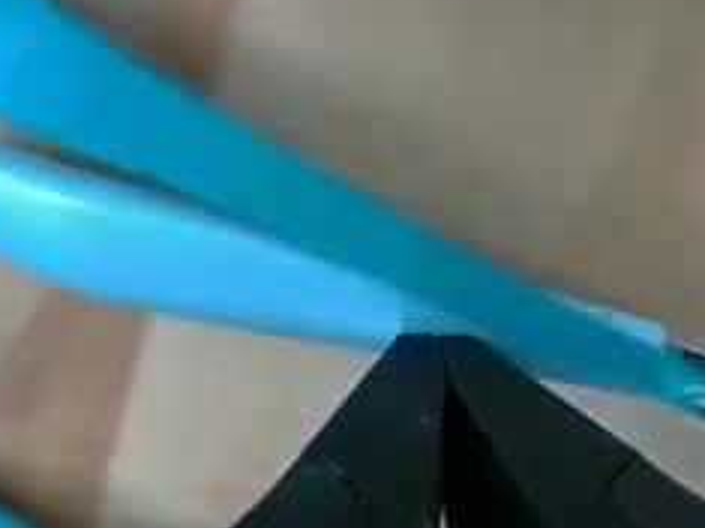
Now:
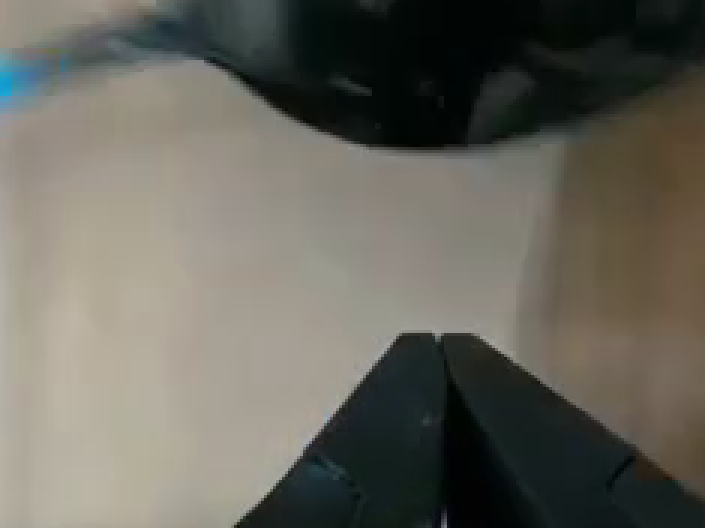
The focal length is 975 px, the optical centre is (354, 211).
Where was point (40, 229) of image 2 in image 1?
out of view
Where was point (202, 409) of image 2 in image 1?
out of view
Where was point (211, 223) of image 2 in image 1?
out of view
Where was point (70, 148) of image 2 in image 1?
out of view
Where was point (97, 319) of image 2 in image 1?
out of view
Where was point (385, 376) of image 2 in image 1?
on the gripper
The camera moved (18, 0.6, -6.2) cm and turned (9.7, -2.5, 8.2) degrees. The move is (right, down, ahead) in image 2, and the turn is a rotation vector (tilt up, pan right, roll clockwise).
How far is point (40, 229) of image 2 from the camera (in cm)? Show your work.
Match in image 1: out of view, so can't triangulate
Depth ≈ 13.5 cm
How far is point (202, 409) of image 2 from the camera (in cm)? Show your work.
Match in image 1: out of view, so can't triangulate
Depth ≈ 13.7 cm
